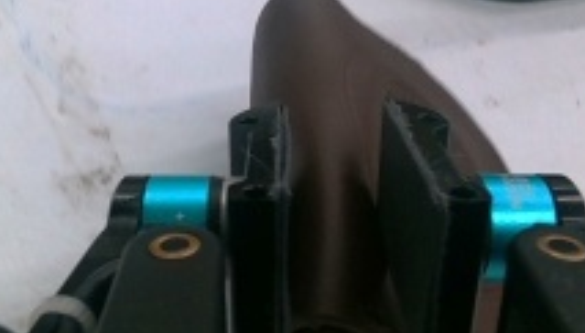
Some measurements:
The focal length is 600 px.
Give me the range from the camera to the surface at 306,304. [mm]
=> 90 mm
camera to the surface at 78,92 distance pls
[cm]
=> 18.2 cm
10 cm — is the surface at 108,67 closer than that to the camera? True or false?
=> false
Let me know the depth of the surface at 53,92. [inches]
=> 7.0 in
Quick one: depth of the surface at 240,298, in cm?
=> 8.3 cm
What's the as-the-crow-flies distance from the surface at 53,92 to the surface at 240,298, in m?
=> 0.123 m
